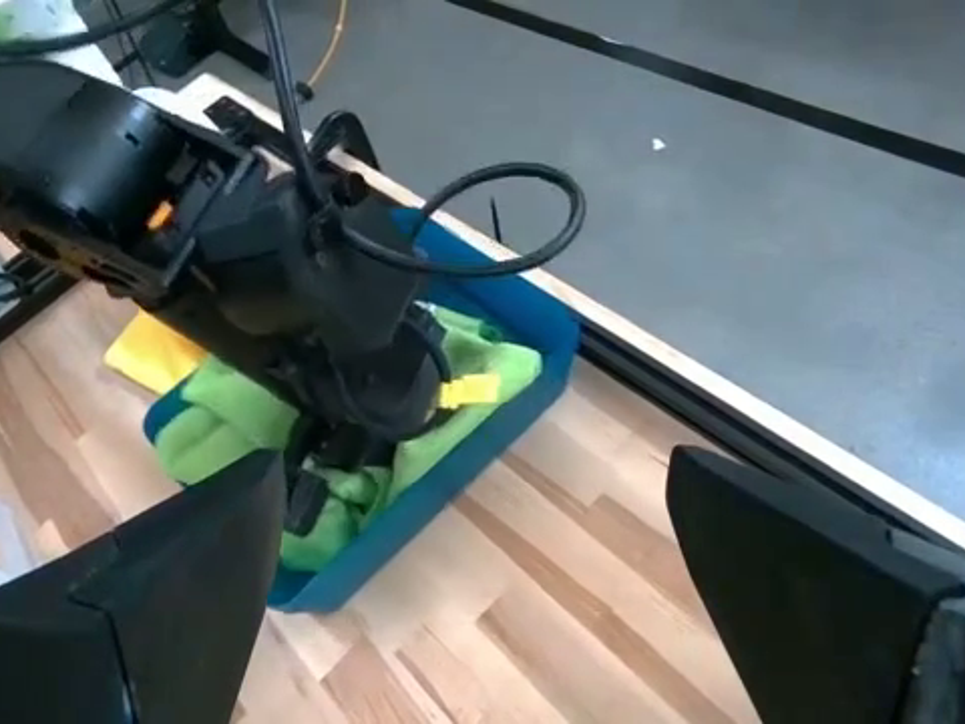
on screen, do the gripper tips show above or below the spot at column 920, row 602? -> Above
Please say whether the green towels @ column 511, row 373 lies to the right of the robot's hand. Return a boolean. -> True
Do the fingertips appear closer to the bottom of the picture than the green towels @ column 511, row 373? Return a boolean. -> True
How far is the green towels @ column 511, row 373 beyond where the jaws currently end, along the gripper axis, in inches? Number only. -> 10.4
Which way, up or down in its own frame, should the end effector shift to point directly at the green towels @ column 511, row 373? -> down
